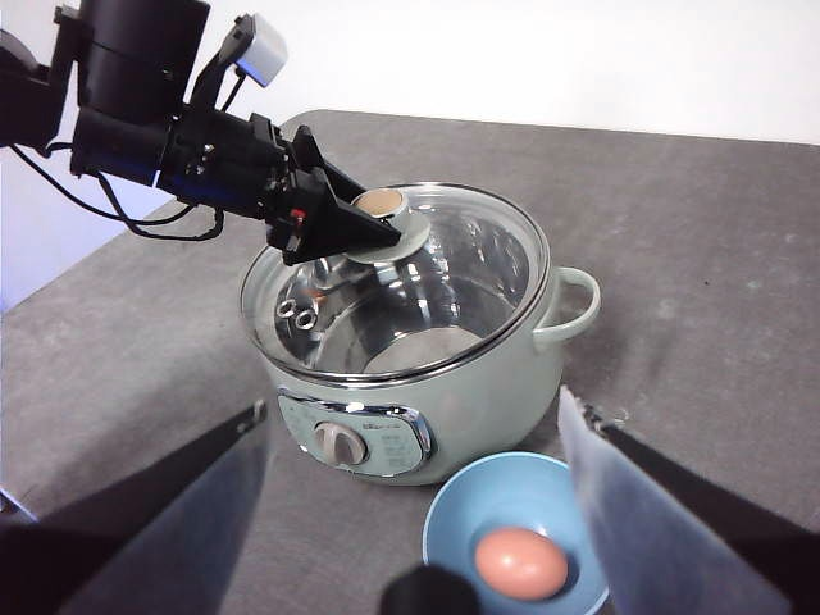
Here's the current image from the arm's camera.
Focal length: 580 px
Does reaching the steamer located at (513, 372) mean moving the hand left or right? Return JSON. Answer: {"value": "right"}
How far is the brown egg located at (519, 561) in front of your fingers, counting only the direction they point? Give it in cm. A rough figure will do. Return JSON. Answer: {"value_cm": 16}
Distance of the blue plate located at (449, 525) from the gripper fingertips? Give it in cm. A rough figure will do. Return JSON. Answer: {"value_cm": 28}
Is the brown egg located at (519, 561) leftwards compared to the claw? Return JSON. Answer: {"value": false}
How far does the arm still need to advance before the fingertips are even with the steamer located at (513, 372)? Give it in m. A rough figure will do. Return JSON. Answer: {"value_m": 0.23}
